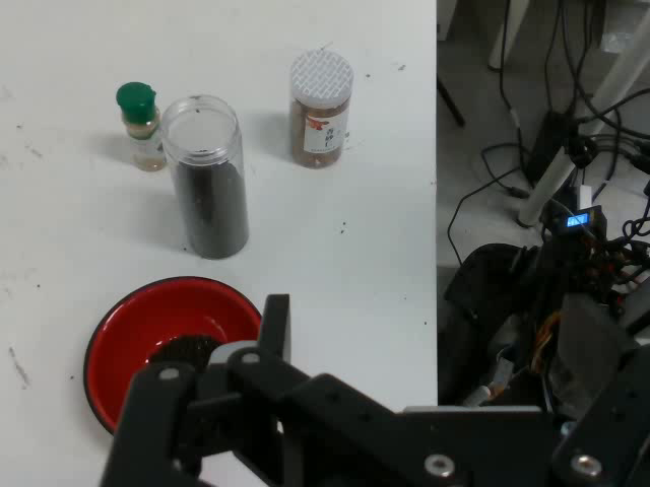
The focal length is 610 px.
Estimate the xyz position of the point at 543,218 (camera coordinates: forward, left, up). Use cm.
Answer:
(128.6, -45.3, 5.1)

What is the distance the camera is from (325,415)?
0.110 m

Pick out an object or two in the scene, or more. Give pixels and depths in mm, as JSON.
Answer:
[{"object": "tall jar", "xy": [205, 178], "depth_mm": 511}, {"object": "bowl", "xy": [167, 344], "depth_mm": 579}]

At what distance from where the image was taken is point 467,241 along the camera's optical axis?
129.8cm

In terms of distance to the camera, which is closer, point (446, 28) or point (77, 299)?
point (77, 299)

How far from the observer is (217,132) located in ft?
1.633

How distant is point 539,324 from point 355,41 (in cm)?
49.5

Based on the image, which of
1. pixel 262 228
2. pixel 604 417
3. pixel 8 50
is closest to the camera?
pixel 604 417

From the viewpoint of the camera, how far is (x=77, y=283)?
24.09 inches

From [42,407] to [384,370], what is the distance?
1.023ft

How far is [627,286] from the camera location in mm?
855

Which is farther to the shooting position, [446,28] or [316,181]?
[446,28]

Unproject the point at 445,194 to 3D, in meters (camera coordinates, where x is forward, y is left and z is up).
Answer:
(1.358, -0.264, 0.108)

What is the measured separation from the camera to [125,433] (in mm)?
110

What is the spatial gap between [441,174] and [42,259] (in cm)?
95.0

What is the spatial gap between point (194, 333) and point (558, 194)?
3.248ft

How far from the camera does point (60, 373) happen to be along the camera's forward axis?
0.567 m

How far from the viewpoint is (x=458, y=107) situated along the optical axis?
1.468 metres
